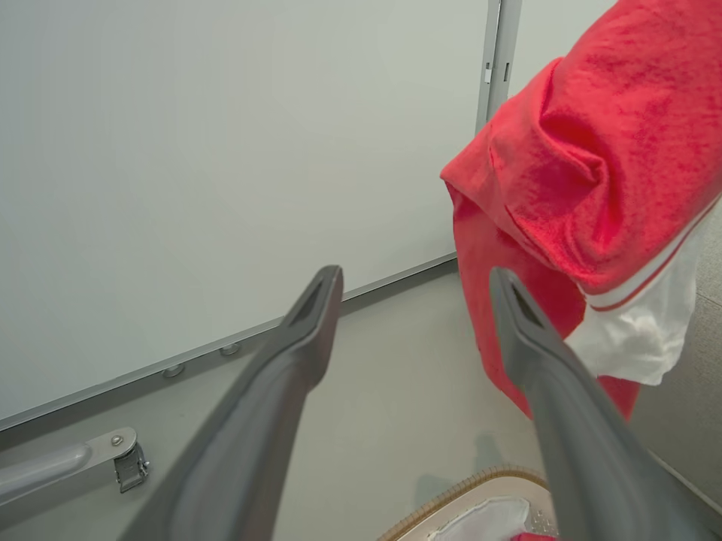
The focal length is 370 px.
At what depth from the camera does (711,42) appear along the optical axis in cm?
11.4

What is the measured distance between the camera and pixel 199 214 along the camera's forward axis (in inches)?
22.27

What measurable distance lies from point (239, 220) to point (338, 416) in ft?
1.199

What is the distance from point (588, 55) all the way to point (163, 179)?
1.730 ft

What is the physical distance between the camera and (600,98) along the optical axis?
128mm

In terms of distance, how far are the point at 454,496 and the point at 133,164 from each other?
554 mm

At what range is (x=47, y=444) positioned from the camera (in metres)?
0.630

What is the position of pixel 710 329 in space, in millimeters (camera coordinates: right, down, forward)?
(368, 64, 337)

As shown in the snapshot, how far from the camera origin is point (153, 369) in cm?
65.9

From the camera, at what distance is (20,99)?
41.0 cm

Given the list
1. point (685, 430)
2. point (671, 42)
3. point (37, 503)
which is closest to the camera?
point (671, 42)

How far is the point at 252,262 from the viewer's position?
0.646m

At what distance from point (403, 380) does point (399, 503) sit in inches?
8.35

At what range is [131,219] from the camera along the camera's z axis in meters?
0.525

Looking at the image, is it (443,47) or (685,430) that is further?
(443,47)

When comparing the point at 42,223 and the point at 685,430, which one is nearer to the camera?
the point at 685,430

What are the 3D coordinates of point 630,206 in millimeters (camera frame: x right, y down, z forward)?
(101, -24, 124)

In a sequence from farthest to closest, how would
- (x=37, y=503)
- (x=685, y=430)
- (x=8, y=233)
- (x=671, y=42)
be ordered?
(x=37, y=503) → (x=8, y=233) → (x=685, y=430) → (x=671, y=42)

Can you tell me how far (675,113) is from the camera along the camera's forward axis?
0.123 metres

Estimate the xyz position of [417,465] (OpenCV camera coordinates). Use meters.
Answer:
(0.087, 0.300, 0.559)

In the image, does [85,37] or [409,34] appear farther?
[409,34]

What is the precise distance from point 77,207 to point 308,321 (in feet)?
1.770

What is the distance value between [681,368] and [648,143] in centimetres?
37.3
